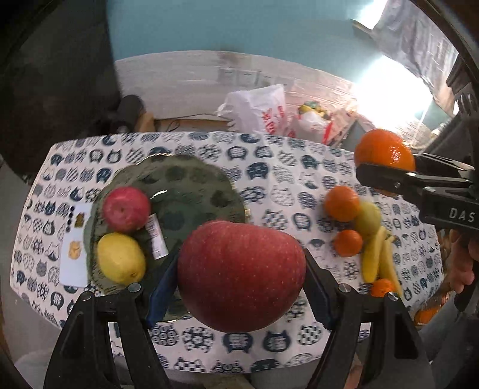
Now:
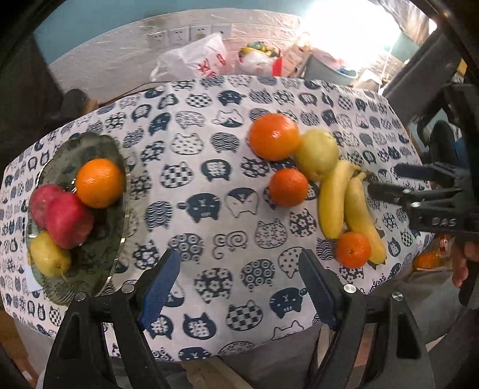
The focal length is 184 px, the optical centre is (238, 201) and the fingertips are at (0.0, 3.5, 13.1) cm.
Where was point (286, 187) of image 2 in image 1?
[350, 243]
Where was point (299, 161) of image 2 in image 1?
[356, 224]
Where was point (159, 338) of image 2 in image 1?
[235, 353]
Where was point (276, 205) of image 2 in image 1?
[337, 254]
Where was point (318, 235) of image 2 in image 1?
[360, 280]
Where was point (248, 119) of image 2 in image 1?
[321, 183]
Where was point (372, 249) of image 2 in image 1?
[395, 291]
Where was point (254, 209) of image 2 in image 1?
[323, 256]
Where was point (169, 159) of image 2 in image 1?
[270, 205]
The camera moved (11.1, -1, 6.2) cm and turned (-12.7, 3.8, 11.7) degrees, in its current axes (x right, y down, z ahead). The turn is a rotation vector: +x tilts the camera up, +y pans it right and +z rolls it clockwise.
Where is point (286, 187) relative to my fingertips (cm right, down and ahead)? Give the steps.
In image 1: (350, 243)
Lens distortion: too large to triangulate
Estimated depth ≈ 20.4 cm
Right of the camera ≈ 5.5 cm
Down from the camera ≈ -1.6 cm
Offset = (right, down, depth) - fingertips = (5.5, -1.6, 20.4) - (0.0, 3.5, 13.1) = (5.5, -5.1, 7.3) cm
Between the fingers? no
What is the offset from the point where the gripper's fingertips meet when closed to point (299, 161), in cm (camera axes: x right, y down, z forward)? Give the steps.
In image 1: (356, 224)
Lens distortion: too large to triangulate
Estimated depth ≈ 23.2 cm
Right of the camera ≈ 8.1 cm
Down from the camera ≈ -5.4 cm
Offset = (right, down, depth) - fingertips = (8.1, -5.4, 23.2) - (0.0, 3.5, 13.1) = (8.1, -8.9, 10.1) cm
Between the fingers? no
